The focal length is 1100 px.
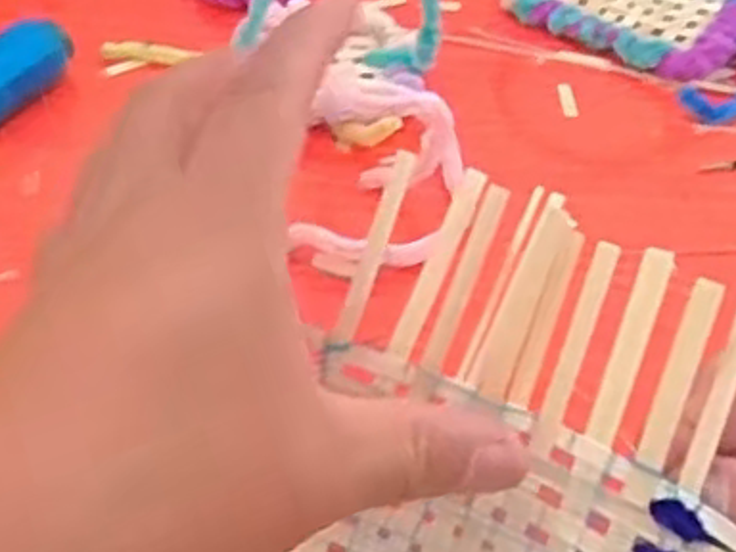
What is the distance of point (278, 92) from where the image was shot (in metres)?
0.235

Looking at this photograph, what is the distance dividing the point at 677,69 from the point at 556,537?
0.728 feet

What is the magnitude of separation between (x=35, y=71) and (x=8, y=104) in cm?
1.6

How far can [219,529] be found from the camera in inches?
7.50

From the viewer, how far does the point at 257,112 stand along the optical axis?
0.759 feet

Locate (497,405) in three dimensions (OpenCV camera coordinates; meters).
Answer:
(0.028, 0.029, 0.260)

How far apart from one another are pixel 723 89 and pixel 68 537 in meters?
0.324

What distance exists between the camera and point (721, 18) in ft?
1.430

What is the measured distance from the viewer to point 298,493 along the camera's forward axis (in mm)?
200

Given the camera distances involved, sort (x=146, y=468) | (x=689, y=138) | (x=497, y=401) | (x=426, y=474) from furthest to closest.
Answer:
1. (x=689, y=138)
2. (x=497, y=401)
3. (x=426, y=474)
4. (x=146, y=468)

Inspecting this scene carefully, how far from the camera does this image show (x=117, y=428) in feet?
0.608

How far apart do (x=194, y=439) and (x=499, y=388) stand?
0.299ft

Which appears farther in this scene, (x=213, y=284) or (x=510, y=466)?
(x=510, y=466)

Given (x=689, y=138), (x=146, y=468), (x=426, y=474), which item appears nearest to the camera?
(x=146, y=468)

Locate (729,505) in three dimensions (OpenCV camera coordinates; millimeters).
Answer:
(73, 46, 244)

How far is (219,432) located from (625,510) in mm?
103

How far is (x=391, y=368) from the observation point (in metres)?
0.263

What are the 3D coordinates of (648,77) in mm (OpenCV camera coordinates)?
(105, -76, 428)

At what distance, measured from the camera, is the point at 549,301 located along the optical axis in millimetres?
256

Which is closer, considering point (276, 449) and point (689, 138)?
point (276, 449)

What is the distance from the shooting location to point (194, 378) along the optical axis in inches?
7.62

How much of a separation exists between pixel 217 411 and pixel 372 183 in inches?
7.76
